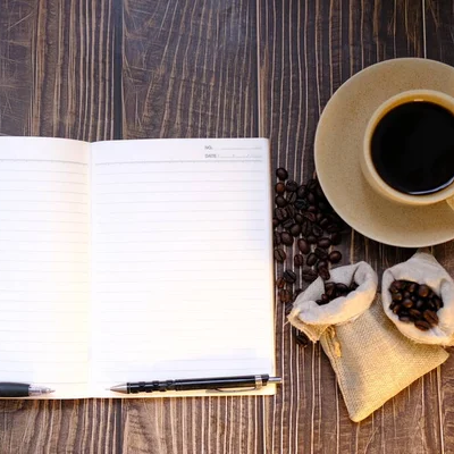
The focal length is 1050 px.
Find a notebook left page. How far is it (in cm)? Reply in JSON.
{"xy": [2, 262], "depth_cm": 86.3}
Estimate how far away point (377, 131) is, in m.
0.815
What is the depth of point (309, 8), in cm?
88.7
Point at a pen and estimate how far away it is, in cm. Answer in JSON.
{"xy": [196, 385], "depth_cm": 84.9}
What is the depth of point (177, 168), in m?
0.871
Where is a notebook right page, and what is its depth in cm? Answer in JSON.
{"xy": [181, 261], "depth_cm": 86.3}
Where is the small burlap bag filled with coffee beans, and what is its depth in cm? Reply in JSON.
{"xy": [361, 339], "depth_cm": 84.3}
